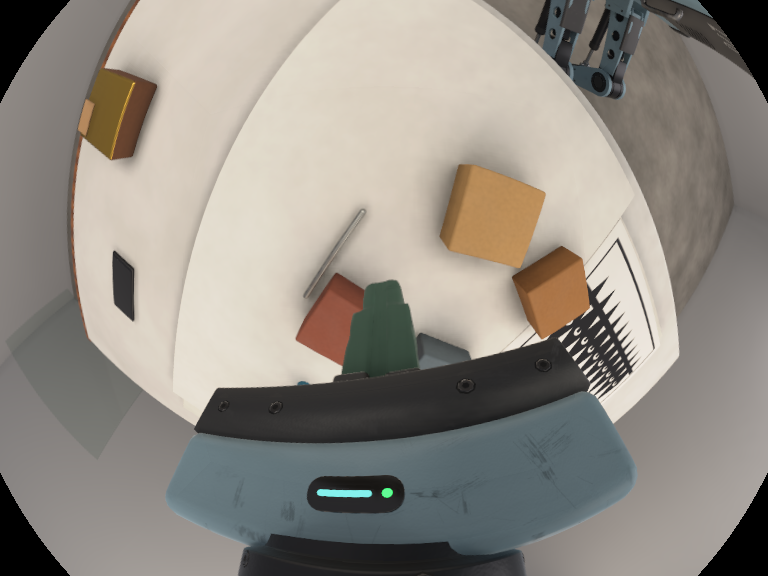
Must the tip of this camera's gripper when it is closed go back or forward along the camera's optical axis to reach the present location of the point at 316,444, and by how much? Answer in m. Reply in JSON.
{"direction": "back", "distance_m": 0.103}

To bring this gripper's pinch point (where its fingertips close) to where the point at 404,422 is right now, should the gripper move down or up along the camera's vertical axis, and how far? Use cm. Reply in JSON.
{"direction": "down", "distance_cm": 2.5}

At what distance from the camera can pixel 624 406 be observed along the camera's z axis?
56.9cm

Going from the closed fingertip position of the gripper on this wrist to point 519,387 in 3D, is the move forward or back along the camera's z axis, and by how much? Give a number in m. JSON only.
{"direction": "back", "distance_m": 0.102}

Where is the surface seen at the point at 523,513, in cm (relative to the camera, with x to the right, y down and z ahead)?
(2.3, 3.7, 2.6)

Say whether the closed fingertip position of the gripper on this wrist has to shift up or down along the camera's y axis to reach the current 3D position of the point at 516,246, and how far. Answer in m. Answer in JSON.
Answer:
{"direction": "up", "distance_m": 0.049}

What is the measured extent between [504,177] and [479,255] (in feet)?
0.275

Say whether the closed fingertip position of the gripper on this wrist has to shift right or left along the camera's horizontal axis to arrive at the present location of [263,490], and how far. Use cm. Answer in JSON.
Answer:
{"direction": "left", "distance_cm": 2.6}

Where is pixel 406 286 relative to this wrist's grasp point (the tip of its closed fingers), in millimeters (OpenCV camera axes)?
(28, -7, 171)

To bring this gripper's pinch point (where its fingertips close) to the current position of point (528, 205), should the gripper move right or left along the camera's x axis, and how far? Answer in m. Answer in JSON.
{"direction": "right", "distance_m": 0.146}

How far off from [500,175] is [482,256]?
85mm

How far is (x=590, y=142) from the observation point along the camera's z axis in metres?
0.223

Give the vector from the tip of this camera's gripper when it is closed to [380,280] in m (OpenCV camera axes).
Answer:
(-0.005, -0.014, 0.167)

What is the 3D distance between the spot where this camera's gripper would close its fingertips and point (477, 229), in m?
0.140

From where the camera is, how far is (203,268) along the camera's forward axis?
312 millimetres

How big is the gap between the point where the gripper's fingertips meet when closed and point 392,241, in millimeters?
156

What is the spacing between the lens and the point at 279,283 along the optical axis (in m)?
0.323

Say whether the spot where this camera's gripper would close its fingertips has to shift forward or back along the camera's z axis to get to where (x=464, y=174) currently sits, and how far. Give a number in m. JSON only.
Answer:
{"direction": "forward", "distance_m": 0.075}

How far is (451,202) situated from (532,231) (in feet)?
0.307

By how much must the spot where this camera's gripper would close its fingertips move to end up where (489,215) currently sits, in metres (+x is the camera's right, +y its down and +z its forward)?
(0.103, -0.076, 0.078)
